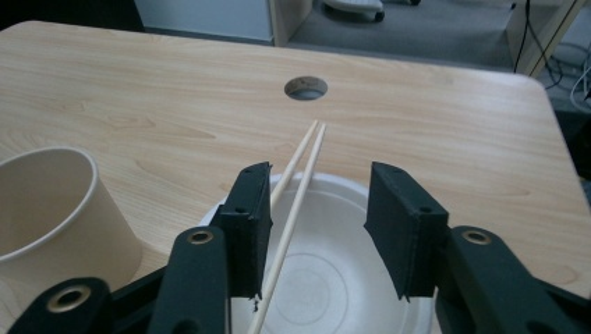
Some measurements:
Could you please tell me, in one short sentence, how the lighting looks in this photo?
The lighting is fairly dim and even, with a slightly cool tone in the background.
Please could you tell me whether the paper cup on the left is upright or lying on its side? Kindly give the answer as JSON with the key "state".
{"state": "upright"}
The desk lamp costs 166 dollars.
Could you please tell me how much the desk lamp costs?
166 dollars
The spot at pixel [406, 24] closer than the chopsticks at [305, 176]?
nope
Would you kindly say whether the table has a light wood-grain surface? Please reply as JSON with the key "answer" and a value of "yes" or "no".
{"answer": "yes"}
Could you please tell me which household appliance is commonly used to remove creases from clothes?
An iron
